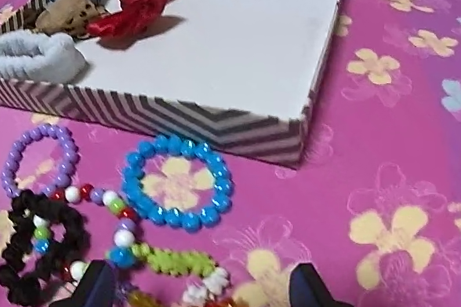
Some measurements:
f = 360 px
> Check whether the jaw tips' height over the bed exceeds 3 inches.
nope
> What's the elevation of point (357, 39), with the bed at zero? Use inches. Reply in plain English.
It's 0.0 inches up.
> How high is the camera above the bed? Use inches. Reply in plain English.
The camera is at 6.1 inches.
